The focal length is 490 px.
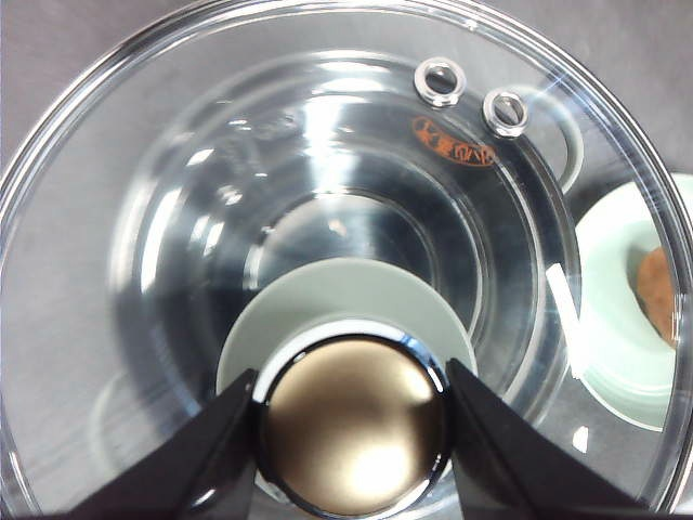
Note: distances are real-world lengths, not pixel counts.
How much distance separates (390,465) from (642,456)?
16.06 inches

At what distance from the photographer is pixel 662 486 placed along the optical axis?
15.6cm

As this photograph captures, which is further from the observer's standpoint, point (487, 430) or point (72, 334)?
point (72, 334)

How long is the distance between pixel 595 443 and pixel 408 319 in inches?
14.56

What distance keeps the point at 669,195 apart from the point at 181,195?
221 millimetres

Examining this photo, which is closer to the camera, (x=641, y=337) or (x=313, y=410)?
(x=313, y=410)

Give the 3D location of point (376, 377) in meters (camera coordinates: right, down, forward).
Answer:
(0.003, 0.021, 0.086)

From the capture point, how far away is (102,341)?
0.372 meters

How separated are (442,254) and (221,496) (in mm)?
288

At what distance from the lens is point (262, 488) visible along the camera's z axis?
0.241 feet

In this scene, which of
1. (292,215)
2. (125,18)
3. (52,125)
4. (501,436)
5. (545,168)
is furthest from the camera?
(125,18)

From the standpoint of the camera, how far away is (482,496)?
0.075m

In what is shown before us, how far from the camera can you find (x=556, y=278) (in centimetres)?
26.4

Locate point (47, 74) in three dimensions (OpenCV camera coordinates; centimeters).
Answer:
(-24.4, -14.4, 38.5)

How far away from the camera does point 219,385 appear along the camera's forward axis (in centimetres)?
11.0

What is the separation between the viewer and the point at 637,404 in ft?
1.283

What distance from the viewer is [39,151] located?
0.154m

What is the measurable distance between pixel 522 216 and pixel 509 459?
223mm

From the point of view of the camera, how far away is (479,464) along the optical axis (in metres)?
0.078

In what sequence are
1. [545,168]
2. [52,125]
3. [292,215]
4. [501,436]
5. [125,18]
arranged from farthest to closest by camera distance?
[125,18]
[292,215]
[545,168]
[52,125]
[501,436]

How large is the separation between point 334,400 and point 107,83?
0.424 feet

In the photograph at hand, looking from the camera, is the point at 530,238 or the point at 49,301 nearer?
the point at 530,238

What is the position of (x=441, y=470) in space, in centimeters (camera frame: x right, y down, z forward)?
(1.3, 3.3, 7.8)
